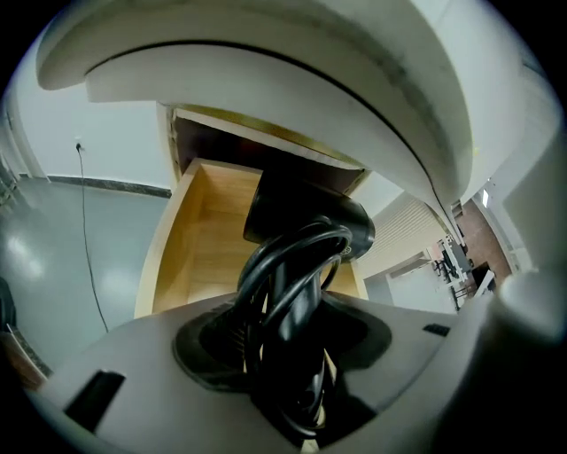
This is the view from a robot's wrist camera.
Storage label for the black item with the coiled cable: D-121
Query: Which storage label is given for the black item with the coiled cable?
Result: The black item with the coiled cable has the storage label D-121.
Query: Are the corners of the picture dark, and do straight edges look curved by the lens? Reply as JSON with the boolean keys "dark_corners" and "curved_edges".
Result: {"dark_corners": true, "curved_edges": true}
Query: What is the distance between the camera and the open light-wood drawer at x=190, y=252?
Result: It's 16.2 cm away.
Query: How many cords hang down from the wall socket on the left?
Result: One cord
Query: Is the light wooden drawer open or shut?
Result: The light wooden drawer is open.
